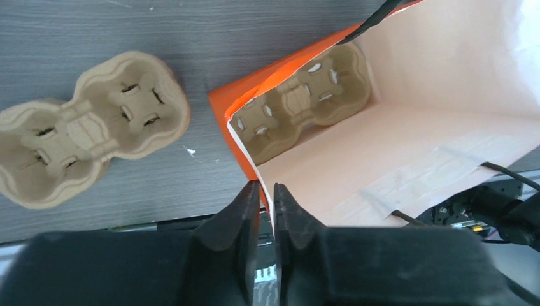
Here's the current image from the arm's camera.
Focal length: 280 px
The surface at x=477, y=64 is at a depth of 25 centimetres.
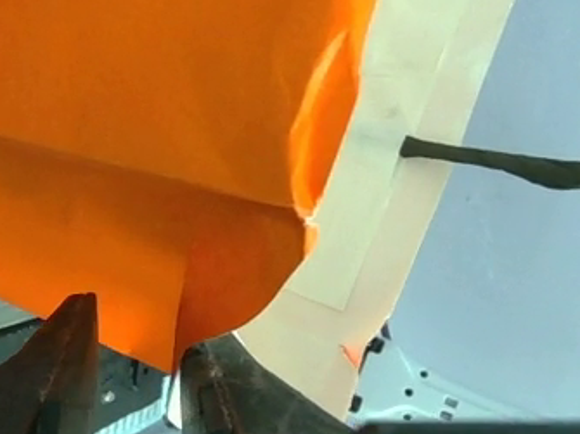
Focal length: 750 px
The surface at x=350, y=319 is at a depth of 16 centimetres.
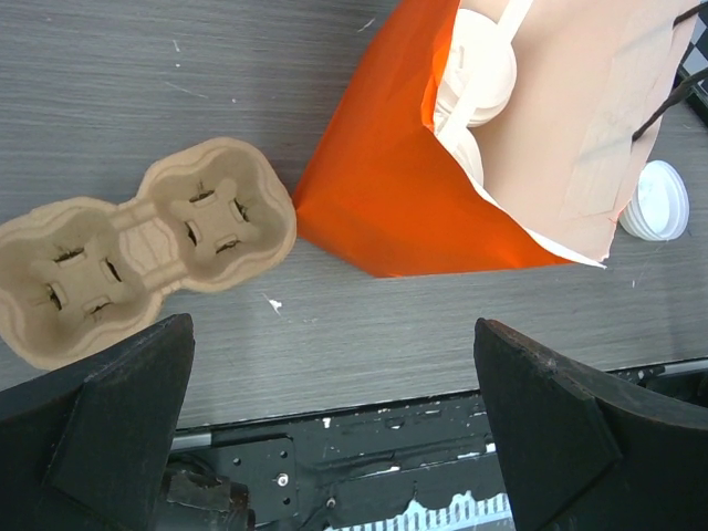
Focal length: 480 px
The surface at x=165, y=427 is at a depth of 12 centimetres.
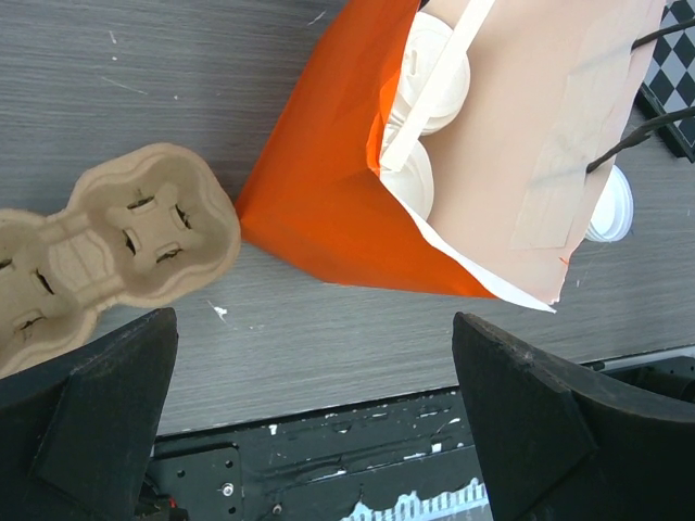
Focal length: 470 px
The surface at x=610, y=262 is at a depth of 60 centimetres.
